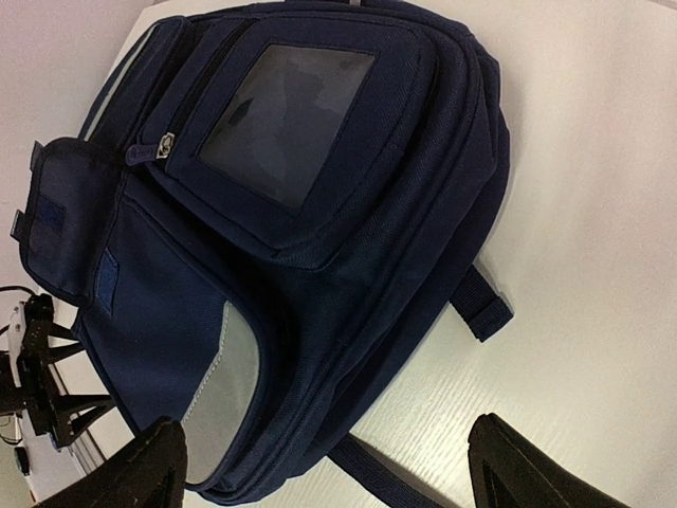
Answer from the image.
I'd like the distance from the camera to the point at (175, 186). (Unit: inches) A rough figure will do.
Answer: That's 7 in.
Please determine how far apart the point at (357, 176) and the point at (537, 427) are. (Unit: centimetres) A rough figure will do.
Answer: Close to 18 cm.
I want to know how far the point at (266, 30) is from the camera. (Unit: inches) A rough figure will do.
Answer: Roughly 7 in.
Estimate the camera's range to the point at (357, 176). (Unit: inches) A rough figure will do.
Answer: Maybe 5 in.
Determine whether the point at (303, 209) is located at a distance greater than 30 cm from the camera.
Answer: no
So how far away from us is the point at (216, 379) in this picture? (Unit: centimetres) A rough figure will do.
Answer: The camera is 16 cm from the point at (216, 379).
